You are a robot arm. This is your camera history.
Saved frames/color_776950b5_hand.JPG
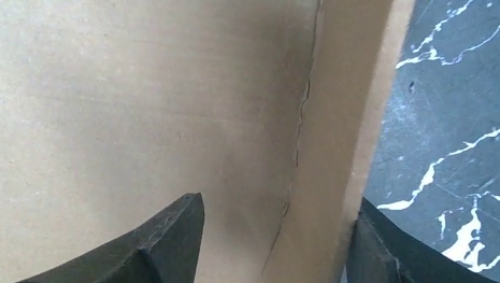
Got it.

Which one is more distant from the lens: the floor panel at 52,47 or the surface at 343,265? floor panel at 52,47
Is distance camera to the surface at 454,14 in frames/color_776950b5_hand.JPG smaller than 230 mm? yes
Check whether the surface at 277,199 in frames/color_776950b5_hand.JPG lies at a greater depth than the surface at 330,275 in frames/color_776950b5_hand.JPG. yes
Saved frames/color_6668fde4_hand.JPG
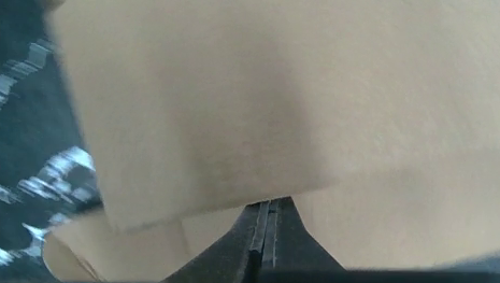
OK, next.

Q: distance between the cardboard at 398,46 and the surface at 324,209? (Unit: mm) 70
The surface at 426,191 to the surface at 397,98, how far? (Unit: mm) 40
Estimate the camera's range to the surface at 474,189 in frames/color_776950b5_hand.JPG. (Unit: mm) 186
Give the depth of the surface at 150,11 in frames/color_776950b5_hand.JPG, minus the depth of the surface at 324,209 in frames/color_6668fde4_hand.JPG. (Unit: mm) -27
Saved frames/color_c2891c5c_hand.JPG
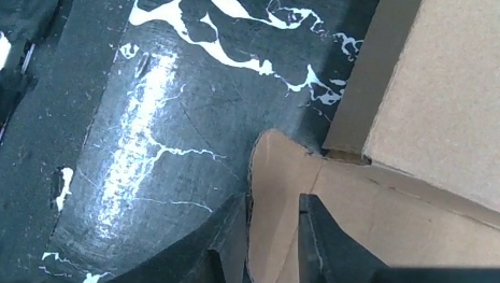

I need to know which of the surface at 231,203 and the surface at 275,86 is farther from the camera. surface at 275,86
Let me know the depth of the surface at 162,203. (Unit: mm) 187
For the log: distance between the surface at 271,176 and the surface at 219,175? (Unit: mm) 21
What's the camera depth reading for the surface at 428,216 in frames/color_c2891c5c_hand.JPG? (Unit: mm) 172
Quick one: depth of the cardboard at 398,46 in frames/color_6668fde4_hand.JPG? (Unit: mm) 175
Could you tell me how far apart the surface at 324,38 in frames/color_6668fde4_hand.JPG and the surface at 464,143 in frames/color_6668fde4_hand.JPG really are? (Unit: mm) 70
